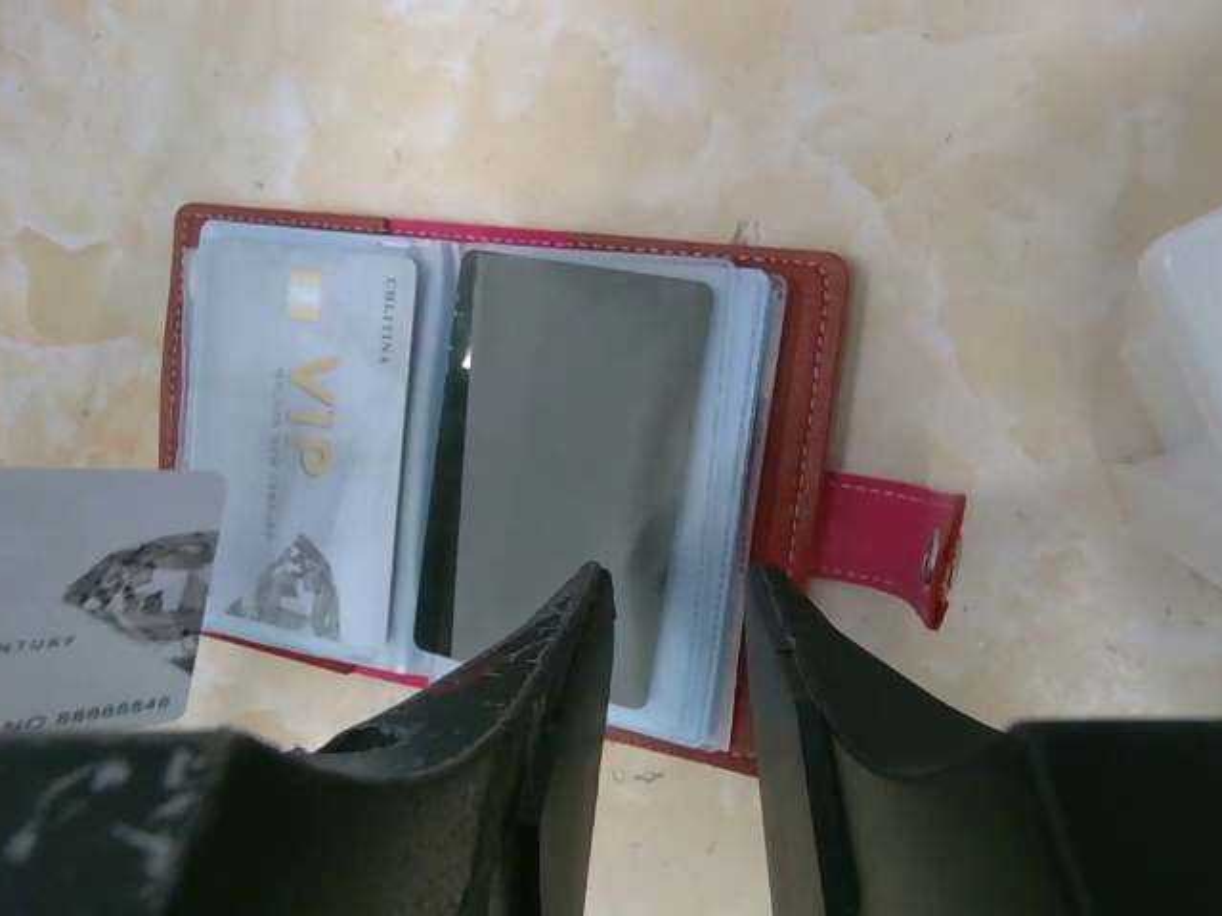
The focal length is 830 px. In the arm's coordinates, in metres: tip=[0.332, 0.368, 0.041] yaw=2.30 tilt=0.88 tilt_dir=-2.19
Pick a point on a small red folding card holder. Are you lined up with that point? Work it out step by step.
Small red folding card holder: at (857, 530)
Spot straight below the gripper: (700, 568)
Gap right in the picture ≈ 0.029 m
Gap up in the picture ≈ 0.007 m
Picture right, in the arm's axes = (cos(yaw), sin(yaw)) = (cos(2.30), sin(2.30)) = (-0.666, 0.746)
Picture up, in the arm's axes = (-sin(yaw), cos(yaw)) = (-0.746, -0.666)
Move = gap right * picture right + gap up * picture up = 0.029 * (-0.666, 0.746) + 0.007 * (-0.746, -0.666) = (-0.025, 0.017) m
Goal = tip + move = (0.332, 0.368) + (-0.025, 0.017) = (0.307, 0.385) m
Distance to move = sqrt((-0.025)^2 + 0.017^2) = 0.030 m
Lined up (within 0.02 m)? 0.030 >= 0.02, so no
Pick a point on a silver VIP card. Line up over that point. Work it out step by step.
Silver VIP card: at (52, 563)
Spot straight below the gripper: (700, 568)
Gap right in the picture ≈ -0.094 m
Gap up in the picture ≈ 0.005 m
Picture right, in the arm's axes = (cos(yaw), sin(yaw)) = (cos(2.30), sin(2.30)) = (-0.666, 0.746)
Picture up, in the arm's axes = (-sin(yaw), cos(yaw)) = (-0.746, -0.666)
Move = gap right * picture right + gap up * picture up = -0.094 * (-0.666, 0.746) + 0.005 * (-0.746, -0.666) = (0.059, -0.073) m
Goal = tip + move = (0.332, 0.368) + (0.059, -0.073) = (0.391, 0.295) m
Distance to move = sqrt(0.059^2 + (-0.073)^2) = 0.094 m
Lined up before the move (within 0.02 m)? 0.094 >= 0.02, so no
